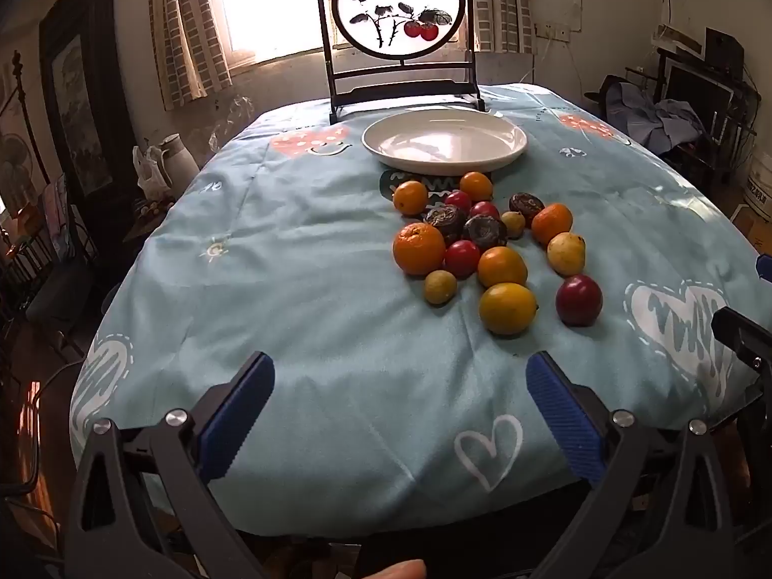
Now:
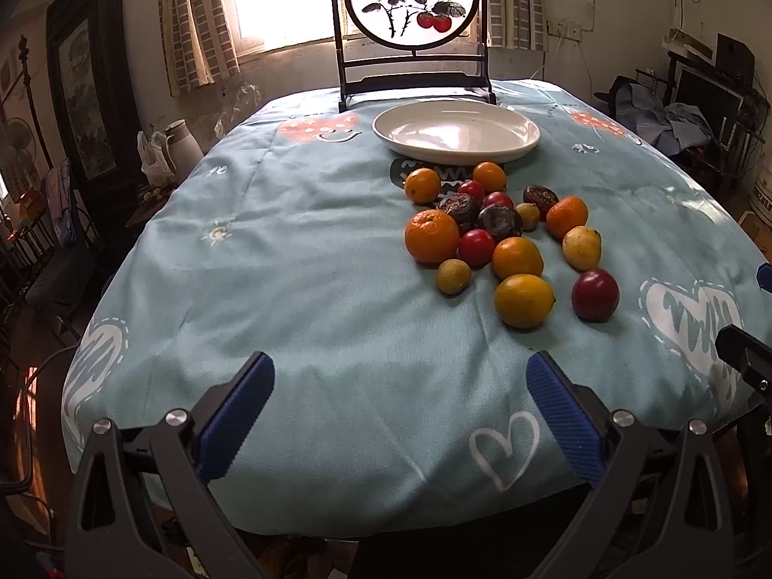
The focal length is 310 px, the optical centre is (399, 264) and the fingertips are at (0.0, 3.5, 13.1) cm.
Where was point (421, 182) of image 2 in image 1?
[409, 195]
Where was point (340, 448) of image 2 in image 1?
[333, 453]
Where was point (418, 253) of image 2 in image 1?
[406, 265]
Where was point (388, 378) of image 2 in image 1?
[377, 386]
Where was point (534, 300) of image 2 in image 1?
[517, 308]
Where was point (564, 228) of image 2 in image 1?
[548, 235]
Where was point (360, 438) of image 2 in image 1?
[352, 443]
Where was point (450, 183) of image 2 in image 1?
[438, 193]
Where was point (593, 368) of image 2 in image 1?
[577, 372]
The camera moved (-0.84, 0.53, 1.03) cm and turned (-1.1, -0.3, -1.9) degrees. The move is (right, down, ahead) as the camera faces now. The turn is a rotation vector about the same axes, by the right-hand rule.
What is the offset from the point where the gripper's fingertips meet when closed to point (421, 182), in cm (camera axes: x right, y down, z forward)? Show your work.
In image 1: (409, 195)
Lens distortion: small
With the camera's turn undone = (409, 195) rotated by (1.1, 0.3, 1.9) degrees = (413, 189)
Shift in x = 413 − 421 = -8 px, too small to triangulate
Estimated depth ≈ 31.0 cm
Right of the camera ≈ 2.3 cm
Down from the camera ≈ -8.5 cm
From the fingertips = (right, down, depth) − fingertips = (2.3, -8.5, 31.0) − (0.0, 3.5, 13.1) = (2.3, -12.0, 17.9) cm
If I closed now, would that point be between the fingertips? no
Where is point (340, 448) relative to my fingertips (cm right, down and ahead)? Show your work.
In image 1: (333, 453)
Lens distortion: too large to triangulate
Estimated depth ≈ 14.5 cm
Right of the camera ≈ -3.2 cm
Down from the camera ≈ 10.0 cm
From the fingertips = (right, down, depth) − fingertips = (-3.2, 10.0, 14.5) − (0.0, 3.5, 13.1) = (-3.2, 6.5, 1.4) cm
If I closed now, would that point be between the fingertips? no
